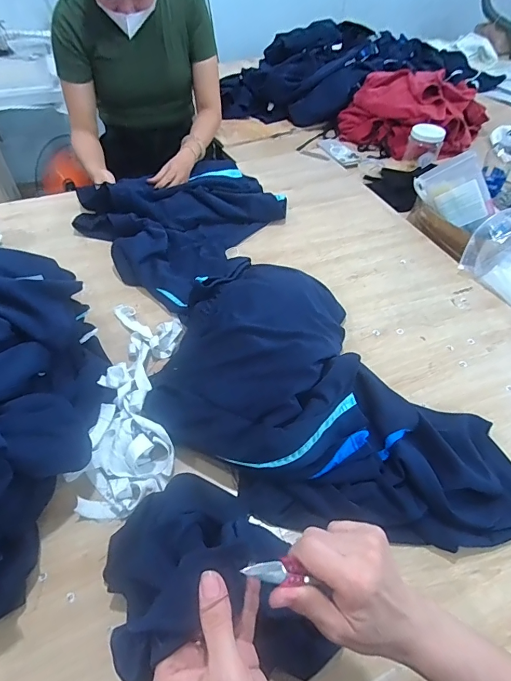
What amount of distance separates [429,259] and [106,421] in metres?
0.718

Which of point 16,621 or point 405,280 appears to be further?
point 405,280

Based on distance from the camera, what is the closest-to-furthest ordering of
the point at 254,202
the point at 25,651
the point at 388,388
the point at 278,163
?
1. the point at 25,651
2. the point at 388,388
3. the point at 254,202
4. the point at 278,163

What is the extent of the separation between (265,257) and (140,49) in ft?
2.088

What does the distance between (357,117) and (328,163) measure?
0.850 feet

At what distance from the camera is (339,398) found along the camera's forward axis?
55.2 cm

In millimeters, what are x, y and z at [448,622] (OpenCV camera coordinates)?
(147, 214, 306)

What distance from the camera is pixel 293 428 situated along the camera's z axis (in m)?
0.507

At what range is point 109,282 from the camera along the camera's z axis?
0.824 meters

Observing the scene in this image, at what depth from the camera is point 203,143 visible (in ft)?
3.601

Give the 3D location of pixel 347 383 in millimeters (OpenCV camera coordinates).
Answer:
(129, 61, 569)

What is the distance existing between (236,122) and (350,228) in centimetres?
73.5

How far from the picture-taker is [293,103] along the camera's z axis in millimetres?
1360

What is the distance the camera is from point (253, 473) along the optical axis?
0.540 meters

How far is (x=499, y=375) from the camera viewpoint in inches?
26.39

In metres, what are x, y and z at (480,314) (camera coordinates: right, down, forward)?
(0.431, -0.050, 0.780)

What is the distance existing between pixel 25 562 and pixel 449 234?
37.44 inches

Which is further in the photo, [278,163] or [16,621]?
[278,163]

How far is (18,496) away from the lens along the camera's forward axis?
454mm

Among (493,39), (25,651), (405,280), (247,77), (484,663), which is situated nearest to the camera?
(484,663)

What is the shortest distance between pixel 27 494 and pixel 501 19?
2458mm

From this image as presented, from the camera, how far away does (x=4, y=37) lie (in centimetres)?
164.7

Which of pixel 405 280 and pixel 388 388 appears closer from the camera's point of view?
pixel 388 388
